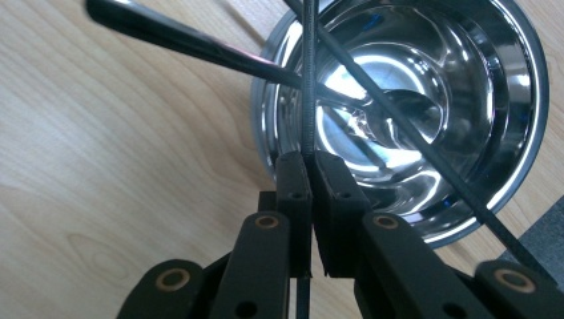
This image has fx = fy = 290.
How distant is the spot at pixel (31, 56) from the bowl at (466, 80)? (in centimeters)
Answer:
24.5 cm
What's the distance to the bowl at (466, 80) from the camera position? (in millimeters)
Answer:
156 mm
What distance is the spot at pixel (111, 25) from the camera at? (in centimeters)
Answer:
8.3 cm
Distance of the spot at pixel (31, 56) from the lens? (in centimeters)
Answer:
16.5 cm
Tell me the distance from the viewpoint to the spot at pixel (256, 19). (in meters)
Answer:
0.169 m
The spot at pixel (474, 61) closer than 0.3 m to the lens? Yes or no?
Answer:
Yes
